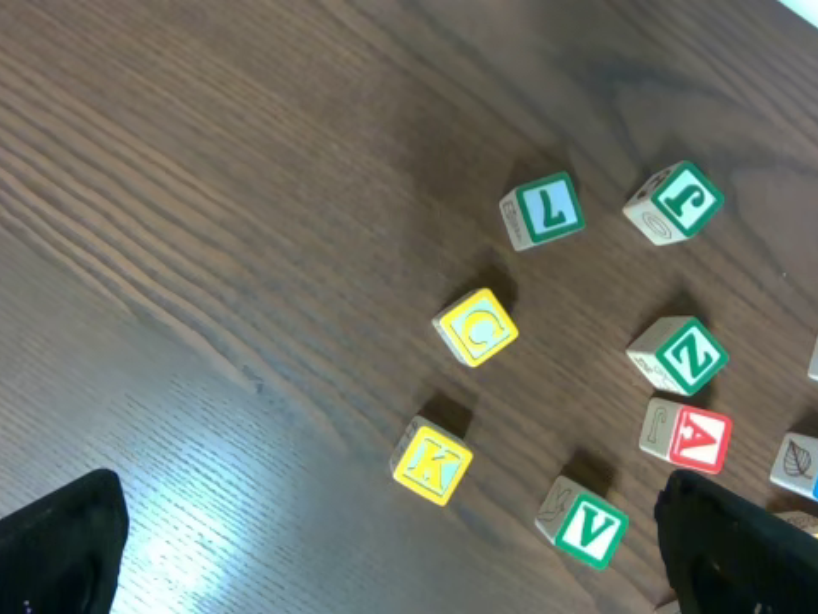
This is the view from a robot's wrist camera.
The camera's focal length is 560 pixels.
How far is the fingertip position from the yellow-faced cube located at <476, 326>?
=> ~7.3 inches
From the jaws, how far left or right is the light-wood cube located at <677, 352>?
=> Right 5.8 inches
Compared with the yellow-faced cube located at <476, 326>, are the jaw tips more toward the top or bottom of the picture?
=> Bottom
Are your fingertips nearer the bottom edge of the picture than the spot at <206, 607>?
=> No
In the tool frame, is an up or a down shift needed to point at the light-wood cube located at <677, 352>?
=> Down
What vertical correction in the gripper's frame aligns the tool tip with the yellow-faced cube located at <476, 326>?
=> Down 2.2 inches
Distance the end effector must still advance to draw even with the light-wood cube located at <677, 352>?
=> ~6.8 inches
